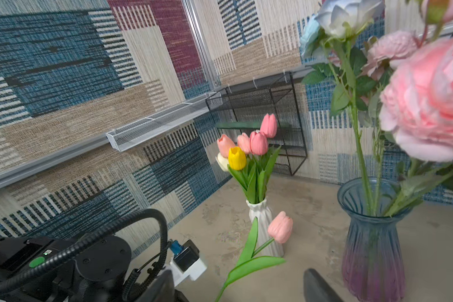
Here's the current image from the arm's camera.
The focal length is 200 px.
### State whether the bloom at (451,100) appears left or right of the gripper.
right

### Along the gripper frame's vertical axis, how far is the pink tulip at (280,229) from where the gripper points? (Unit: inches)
5.9 inches down

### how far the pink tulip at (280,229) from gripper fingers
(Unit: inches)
approx. 10.3 inches

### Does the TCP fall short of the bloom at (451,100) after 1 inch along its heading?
yes

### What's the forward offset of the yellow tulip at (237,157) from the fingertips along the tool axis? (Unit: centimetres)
approx. 27.3 centimetres

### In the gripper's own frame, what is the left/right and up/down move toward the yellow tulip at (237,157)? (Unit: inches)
0.2 inches left / 2.0 inches down

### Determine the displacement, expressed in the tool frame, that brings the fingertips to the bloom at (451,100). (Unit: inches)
4.5 inches right / 2.9 inches up / 2.0 inches forward

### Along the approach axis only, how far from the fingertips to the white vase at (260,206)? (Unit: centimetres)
approx. 30.5 centimetres

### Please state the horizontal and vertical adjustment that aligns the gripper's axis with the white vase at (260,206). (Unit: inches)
1.8 inches right / 7.0 inches down

